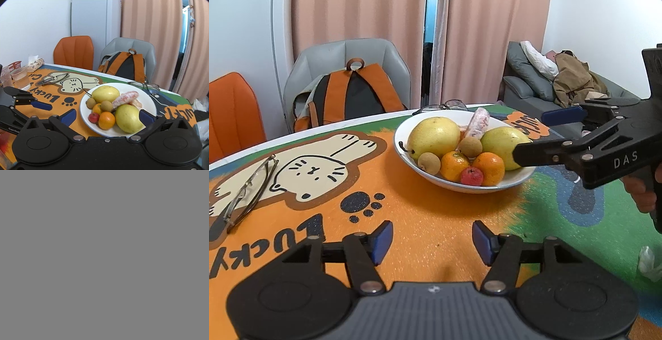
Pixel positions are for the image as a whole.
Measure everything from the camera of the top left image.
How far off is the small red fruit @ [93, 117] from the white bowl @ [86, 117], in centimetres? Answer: around 2.0 centimetres
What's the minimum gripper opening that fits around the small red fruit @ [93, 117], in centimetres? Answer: around 2.5 centimetres
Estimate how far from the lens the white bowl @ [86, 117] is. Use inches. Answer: around 8.7 inches
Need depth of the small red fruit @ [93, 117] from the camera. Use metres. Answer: around 0.214 metres
